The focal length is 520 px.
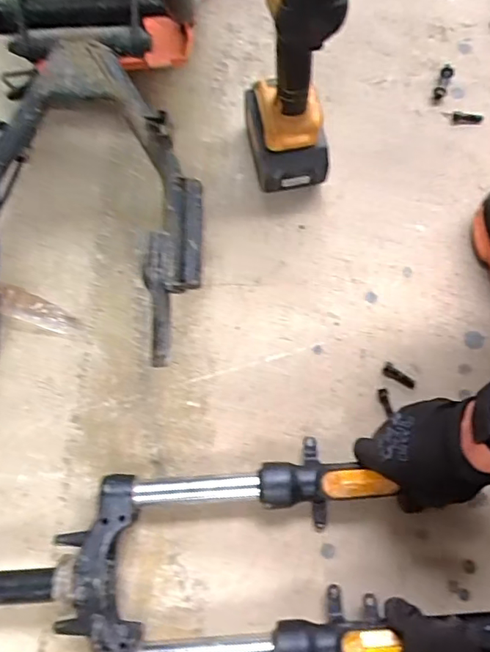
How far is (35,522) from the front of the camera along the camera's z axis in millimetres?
516

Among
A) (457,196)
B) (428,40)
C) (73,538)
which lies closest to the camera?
(73,538)

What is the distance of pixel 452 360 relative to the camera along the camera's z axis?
0.56 meters

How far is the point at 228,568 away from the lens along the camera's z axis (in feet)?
1.65

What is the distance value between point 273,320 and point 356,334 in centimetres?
9.1

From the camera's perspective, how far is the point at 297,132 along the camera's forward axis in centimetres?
55.1

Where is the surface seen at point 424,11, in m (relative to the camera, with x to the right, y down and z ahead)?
(0.250, -0.439, 0.725)

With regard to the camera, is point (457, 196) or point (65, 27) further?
point (457, 196)

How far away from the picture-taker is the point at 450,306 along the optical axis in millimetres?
582

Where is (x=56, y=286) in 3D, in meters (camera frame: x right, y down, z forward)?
(-0.218, -0.045, 0.602)

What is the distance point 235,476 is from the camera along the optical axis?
0.50m

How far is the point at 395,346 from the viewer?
0.57 metres

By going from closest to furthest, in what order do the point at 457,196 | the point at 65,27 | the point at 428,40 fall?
the point at 65,27, the point at 457,196, the point at 428,40

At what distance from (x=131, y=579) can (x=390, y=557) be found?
25.0 cm

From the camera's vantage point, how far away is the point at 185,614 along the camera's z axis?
1.605ft

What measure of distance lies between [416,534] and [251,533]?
16.1 centimetres

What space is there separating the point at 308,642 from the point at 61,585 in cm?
21.4

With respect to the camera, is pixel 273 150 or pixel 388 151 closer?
pixel 273 150

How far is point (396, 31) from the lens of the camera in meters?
0.71

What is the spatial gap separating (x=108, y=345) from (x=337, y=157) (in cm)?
35.2

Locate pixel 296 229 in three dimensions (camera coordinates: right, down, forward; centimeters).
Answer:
(6.1, -11.4, 61.6)

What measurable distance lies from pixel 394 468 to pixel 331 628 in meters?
0.15

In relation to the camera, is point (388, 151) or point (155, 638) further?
point (388, 151)
